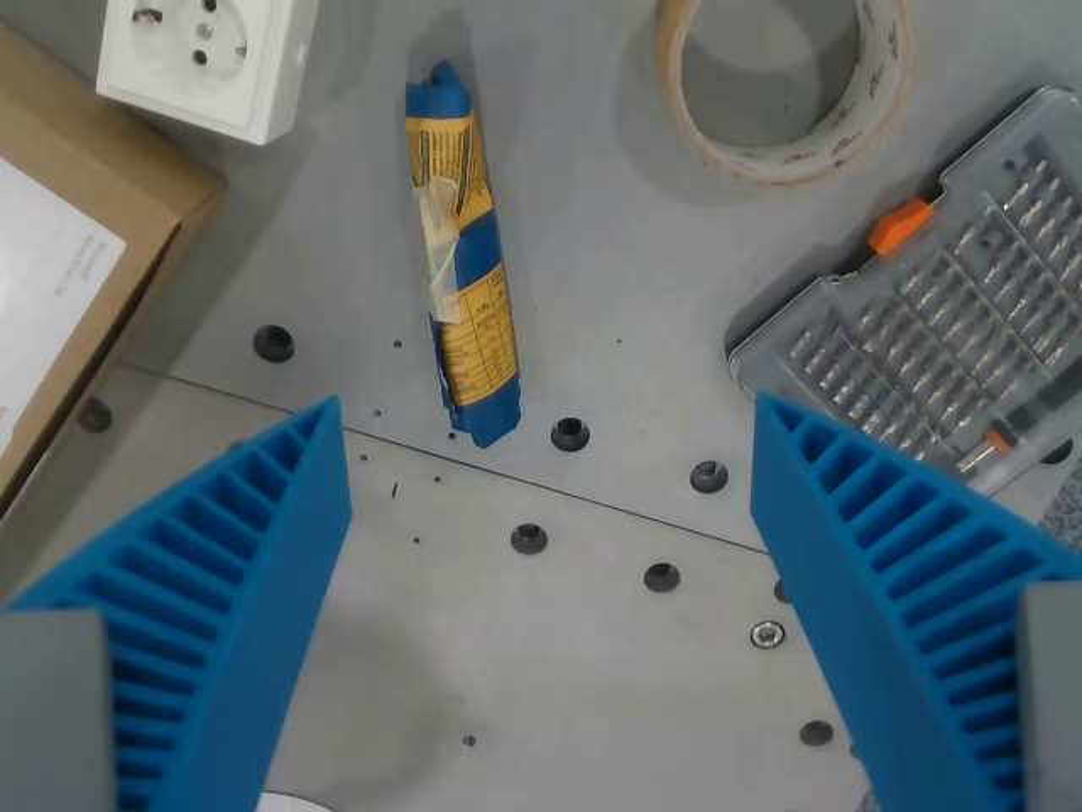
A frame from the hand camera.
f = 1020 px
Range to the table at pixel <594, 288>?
44.6 cm

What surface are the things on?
They are on a flat grey surface with round holes in it.

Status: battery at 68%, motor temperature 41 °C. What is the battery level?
The battery is at 68%.

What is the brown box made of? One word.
Cardboard

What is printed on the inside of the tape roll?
Small reddish markings are repeated around the inside of the roll.

